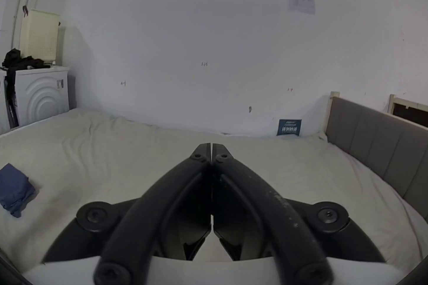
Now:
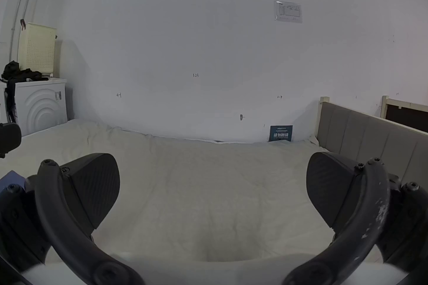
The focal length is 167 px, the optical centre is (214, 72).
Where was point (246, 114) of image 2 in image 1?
[255, 106]
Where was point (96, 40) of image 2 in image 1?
[101, 27]
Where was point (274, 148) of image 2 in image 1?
[283, 142]
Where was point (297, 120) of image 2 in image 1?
[306, 114]
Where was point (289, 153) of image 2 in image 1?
[298, 149]
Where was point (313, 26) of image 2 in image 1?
[325, 19]
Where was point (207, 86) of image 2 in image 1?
[215, 76]
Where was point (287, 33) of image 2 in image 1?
[299, 25]
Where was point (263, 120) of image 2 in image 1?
[272, 112]
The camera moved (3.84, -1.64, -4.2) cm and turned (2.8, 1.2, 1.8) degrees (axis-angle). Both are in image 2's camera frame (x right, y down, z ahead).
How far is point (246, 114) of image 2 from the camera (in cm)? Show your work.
Same point in image 1: (255, 106)
Lens distortion: small
Corrected for the turn = (255, 106) rotated by (-2.8, -1.2, -1.8) degrees = (253, 113)
Disparity in x = 253 - 246 = 7 px, too small to triangulate
Depth ≈ 114.5 cm
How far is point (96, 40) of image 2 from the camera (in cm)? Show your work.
Same point in image 1: (101, 27)
Lens distortion: too large to triangulate
Depth ≈ 123.2 cm
